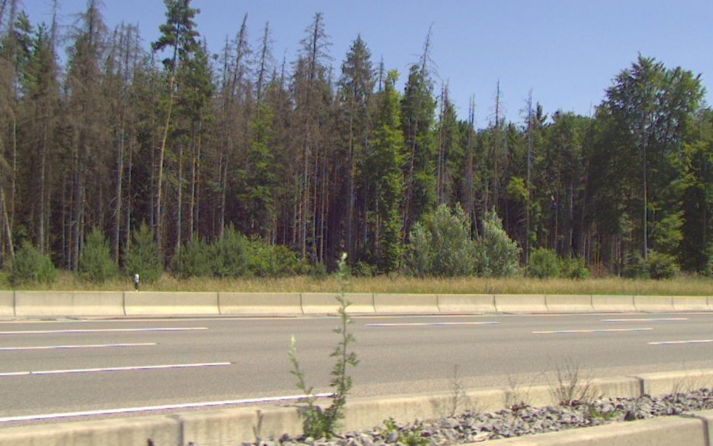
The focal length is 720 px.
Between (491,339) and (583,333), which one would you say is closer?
(491,339)

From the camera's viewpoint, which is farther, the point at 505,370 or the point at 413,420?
the point at 505,370

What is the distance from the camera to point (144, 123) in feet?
217

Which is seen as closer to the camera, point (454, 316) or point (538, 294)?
point (454, 316)

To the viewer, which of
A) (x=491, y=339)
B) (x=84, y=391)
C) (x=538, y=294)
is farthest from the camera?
(x=538, y=294)

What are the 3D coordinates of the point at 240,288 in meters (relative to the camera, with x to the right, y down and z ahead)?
(-4.31, 2.33, 26.42)

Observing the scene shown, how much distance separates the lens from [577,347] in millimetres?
16047

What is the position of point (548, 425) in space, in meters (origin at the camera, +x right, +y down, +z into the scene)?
(1.01, 1.04, 3.91)

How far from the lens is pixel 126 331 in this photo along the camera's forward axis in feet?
54.8

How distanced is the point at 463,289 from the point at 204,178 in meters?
45.8

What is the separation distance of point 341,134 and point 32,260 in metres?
40.3

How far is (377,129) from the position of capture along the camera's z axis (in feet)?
218

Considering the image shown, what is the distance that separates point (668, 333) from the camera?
68.6 feet

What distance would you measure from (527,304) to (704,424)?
3236 centimetres

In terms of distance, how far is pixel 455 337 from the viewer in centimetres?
1762

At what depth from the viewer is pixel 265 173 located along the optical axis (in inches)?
2477

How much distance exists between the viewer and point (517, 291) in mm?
35267

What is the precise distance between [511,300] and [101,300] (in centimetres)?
1960

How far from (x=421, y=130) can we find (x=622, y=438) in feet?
248

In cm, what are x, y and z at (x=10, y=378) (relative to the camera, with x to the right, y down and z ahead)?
(-463, 199, 918)

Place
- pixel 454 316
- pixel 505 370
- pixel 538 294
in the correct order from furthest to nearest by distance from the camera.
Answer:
pixel 538 294, pixel 454 316, pixel 505 370

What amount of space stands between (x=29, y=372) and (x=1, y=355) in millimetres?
2323

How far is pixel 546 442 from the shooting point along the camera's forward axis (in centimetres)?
306
